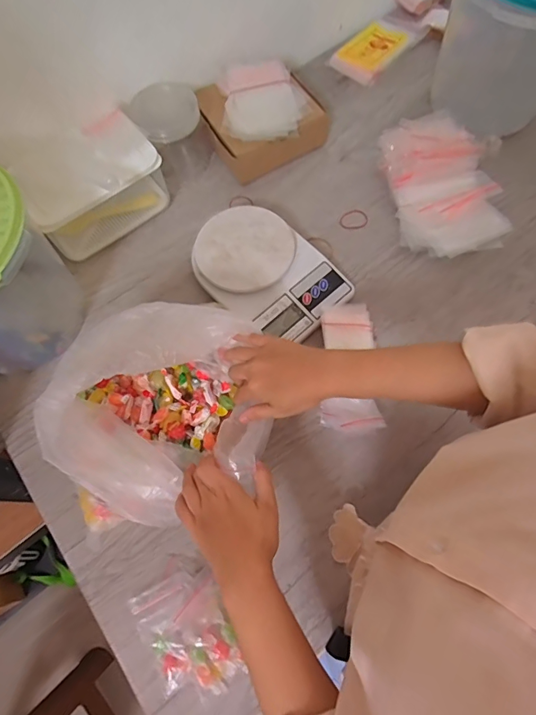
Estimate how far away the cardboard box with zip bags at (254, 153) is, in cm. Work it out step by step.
Edges: (216, 150), (317, 99)
Physical span ≈ 17.2 cm
Apparent span = √((317 − 216)² + (150 − 99)²) = 113 px
Focal length ≈ 410 px
Depth = focal length × physical span ÷ apparent span = 410 × 17.2 ÷ 113 = 62.4 cm
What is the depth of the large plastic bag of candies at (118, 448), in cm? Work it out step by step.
Edges: (33, 422), (273, 422)
Physical span ≈ 25.1 cm
Apparent span = 273 − 33 = 240 px
Depth = focal length × physical span ÷ apparent span = 410 × 25.1 ÷ 240 = 42.9 cm
